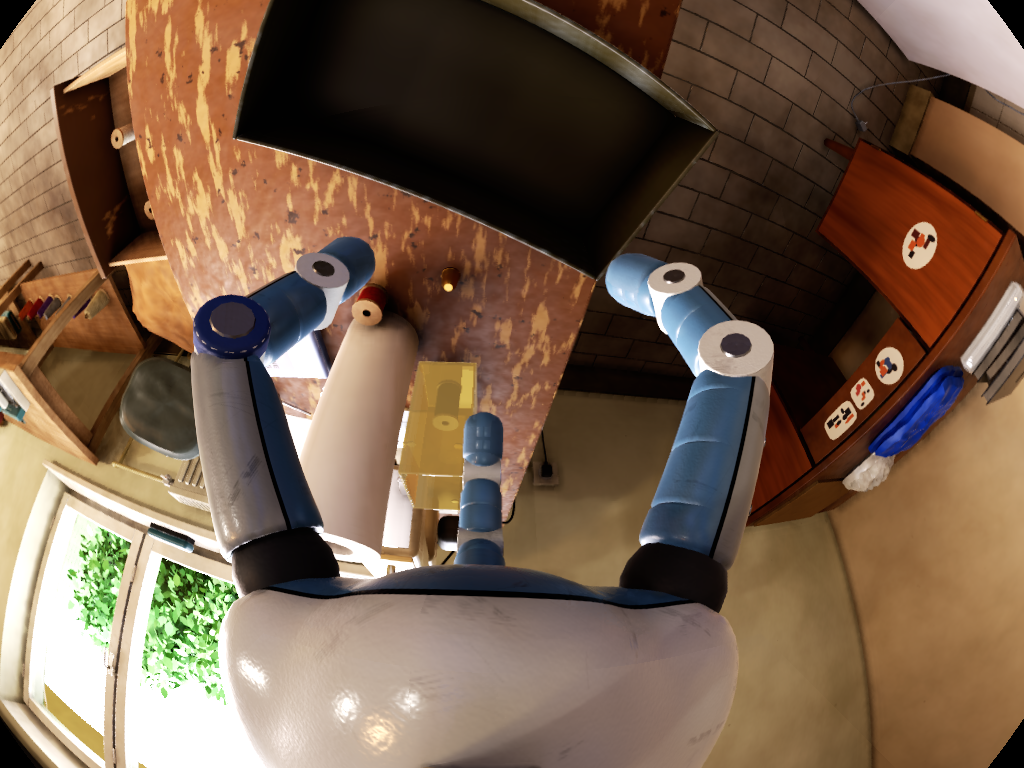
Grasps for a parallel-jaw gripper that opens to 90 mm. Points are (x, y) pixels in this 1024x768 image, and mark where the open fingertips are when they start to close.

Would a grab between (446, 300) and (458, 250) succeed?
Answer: Yes

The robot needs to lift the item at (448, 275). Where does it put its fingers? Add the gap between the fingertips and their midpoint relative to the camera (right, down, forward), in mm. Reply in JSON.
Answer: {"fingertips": [[445, 297], [457, 253]], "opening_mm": 53, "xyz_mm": [-58, -103, 339]}

